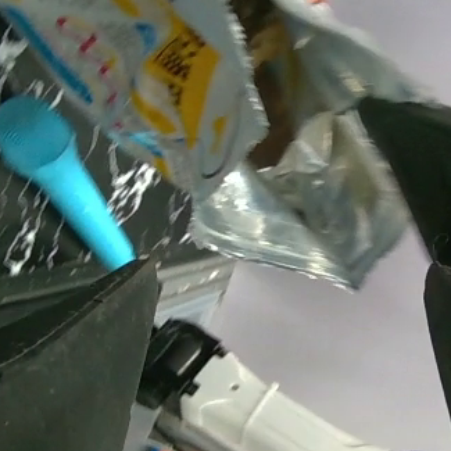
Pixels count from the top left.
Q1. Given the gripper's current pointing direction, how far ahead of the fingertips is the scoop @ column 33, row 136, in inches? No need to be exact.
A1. 7

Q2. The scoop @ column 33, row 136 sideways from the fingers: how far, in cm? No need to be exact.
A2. left 18

